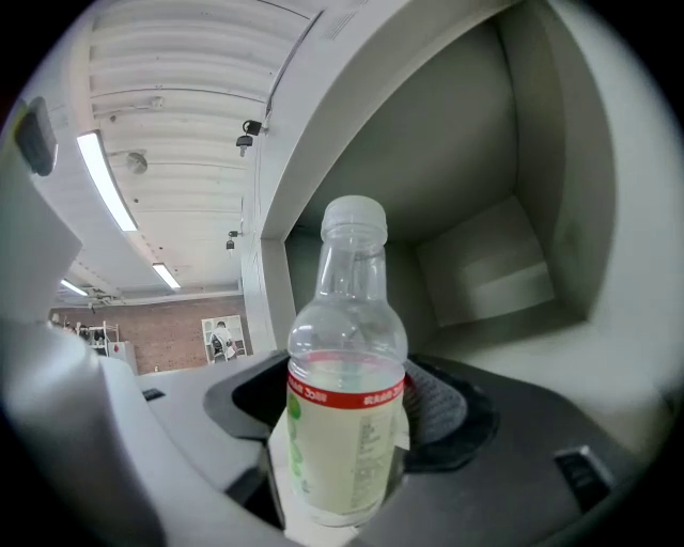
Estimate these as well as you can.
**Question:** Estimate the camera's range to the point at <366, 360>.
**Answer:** It's about 7.6 cm away.

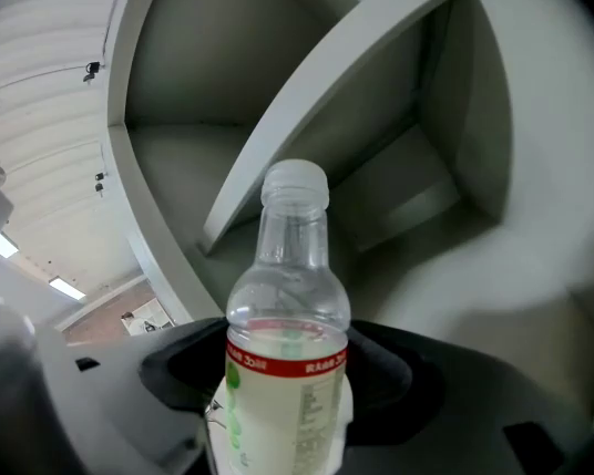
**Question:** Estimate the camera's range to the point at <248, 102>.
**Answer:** It's about 27.4 cm away.

